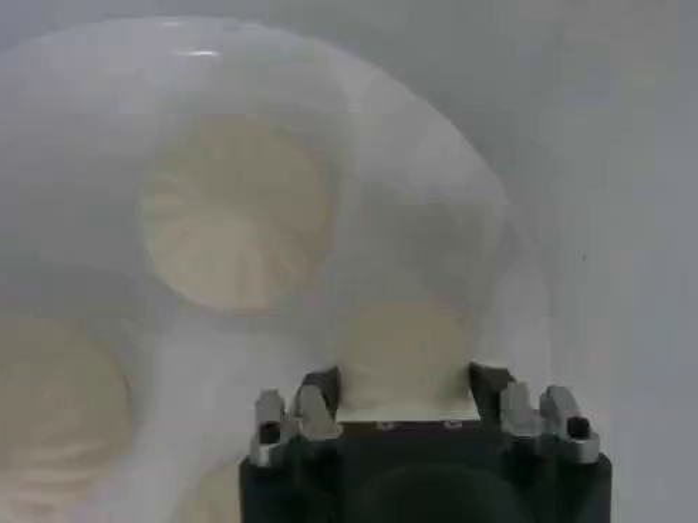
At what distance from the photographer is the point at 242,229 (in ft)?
0.66

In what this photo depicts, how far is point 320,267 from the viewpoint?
0.690ft

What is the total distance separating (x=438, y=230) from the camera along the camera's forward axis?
0.705ft

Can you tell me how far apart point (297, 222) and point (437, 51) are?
0.10 metres

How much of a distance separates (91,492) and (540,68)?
0.28 m

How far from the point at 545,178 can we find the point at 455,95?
0.192ft

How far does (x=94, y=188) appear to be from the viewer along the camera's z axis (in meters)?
0.19

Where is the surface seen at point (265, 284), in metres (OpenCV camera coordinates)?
(-0.036, 0.010, 0.205)

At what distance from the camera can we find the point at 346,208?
211mm

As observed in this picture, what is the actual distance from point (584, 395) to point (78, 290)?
0.786 feet

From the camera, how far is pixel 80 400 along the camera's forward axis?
200mm

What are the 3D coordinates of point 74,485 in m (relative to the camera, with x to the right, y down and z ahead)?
(-0.114, 0.094, 0.200)

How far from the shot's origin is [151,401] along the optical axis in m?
0.21

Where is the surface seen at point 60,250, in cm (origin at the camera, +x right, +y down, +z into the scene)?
(-11.7, -0.4, 19.7)

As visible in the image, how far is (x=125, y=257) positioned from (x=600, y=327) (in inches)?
8.85

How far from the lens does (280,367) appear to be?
0.21 meters

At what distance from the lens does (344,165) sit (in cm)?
20.8

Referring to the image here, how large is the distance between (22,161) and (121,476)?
0.443ft
